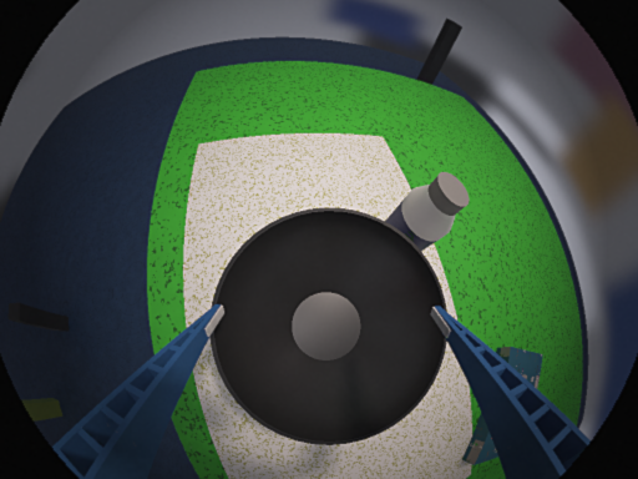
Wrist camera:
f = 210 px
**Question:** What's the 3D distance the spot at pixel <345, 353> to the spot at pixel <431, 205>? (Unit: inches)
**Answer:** 5.3

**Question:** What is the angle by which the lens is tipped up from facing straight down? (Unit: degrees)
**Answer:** 26

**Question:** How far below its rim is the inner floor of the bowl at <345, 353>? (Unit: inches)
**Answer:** 2.2

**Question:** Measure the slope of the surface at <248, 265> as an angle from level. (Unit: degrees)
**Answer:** 62

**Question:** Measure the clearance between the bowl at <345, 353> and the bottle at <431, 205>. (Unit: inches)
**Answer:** 0.3

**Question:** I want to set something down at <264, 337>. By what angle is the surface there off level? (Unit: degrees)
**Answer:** 42

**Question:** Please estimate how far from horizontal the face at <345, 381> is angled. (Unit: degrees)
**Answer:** 40

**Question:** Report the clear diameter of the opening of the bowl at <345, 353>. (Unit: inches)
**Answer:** 6.1

